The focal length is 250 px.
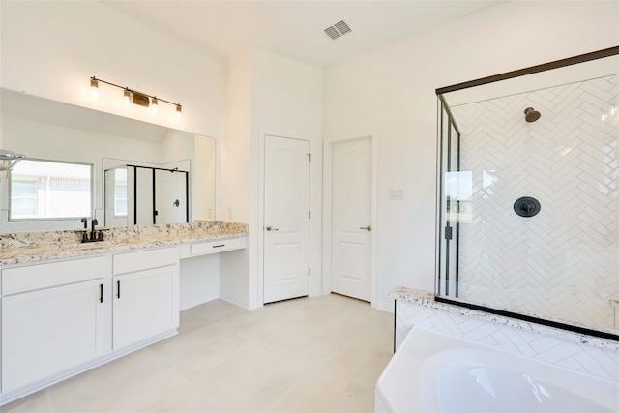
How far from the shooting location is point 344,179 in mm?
3338

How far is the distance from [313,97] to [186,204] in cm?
209

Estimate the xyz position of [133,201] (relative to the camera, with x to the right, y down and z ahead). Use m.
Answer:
(-1.73, -0.05, 2.50)

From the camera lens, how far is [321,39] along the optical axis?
2779mm

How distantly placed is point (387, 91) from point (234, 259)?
2.68m

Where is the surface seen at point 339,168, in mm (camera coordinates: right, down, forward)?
(406, -503, 3381)

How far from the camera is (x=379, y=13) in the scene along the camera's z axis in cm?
240

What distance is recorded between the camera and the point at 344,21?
8.24 ft

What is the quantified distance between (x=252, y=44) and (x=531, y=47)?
8.75ft

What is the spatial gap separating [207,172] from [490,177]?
9.84 ft

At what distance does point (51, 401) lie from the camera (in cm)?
153

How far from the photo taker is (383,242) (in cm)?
294

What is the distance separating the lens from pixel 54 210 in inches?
80.2

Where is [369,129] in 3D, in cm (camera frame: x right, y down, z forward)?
(73, -93, 306)

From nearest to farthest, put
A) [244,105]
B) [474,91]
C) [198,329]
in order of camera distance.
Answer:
[474,91] → [198,329] → [244,105]

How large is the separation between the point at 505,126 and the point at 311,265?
98.4 inches

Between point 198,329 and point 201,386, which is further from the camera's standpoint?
point 198,329

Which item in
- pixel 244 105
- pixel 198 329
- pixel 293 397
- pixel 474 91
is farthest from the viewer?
pixel 244 105

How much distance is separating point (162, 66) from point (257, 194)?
168 cm

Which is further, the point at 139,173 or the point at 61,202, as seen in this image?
the point at 139,173

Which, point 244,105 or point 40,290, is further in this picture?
point 244,105

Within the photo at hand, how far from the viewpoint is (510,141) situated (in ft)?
7.38

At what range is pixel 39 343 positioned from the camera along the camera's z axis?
5.19 ft
